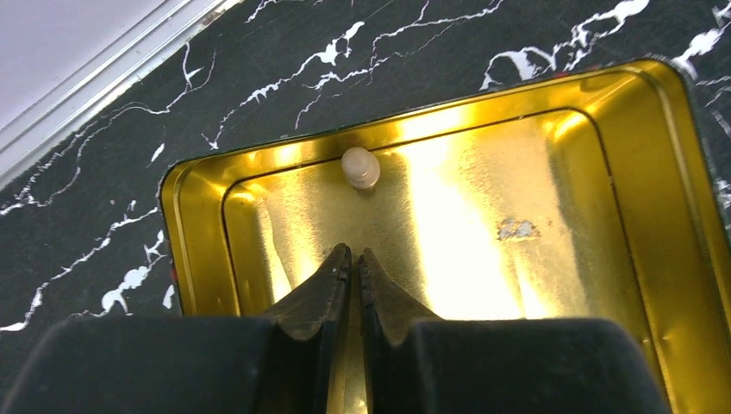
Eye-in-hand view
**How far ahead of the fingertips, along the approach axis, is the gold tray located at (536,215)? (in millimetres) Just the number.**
18

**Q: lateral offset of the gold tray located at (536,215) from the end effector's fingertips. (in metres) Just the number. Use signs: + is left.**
-0.078

